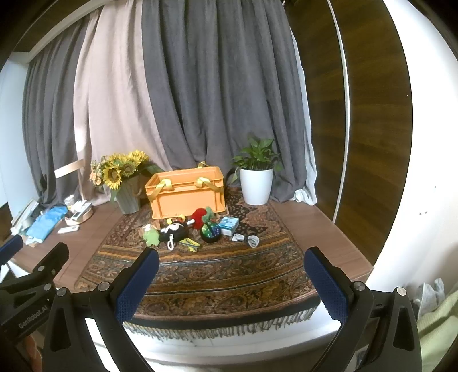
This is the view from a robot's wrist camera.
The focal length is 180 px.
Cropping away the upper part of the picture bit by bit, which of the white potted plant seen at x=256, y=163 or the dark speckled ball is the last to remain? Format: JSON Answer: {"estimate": "the dark speckled ball"}
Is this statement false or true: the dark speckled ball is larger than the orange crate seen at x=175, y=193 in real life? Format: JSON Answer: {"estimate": "false"}
